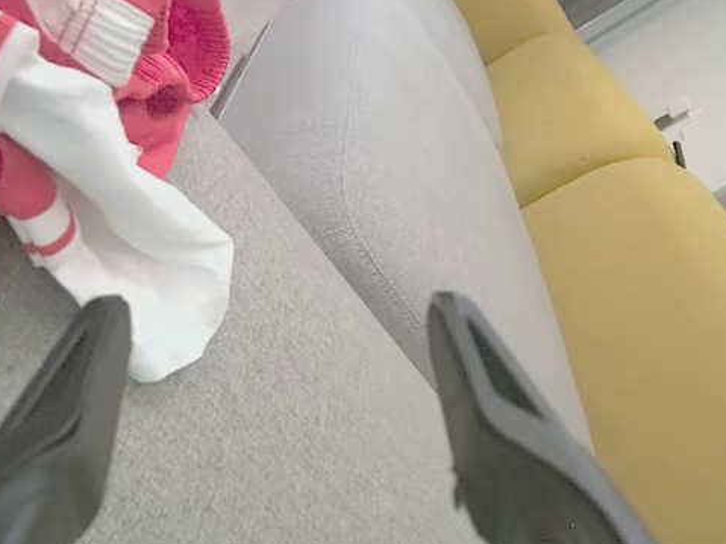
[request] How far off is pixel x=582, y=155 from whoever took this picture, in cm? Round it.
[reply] Its depth is about 180 centimeters.
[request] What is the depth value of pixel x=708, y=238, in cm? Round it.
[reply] Looks like 134 centimeters.
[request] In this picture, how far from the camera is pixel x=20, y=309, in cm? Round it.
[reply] Maybe 20 centimeters.
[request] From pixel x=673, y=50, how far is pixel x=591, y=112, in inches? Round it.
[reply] approx 42 inches
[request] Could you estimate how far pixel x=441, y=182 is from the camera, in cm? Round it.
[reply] 88 centimeters from the camera.
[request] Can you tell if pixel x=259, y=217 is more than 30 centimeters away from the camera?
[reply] yes
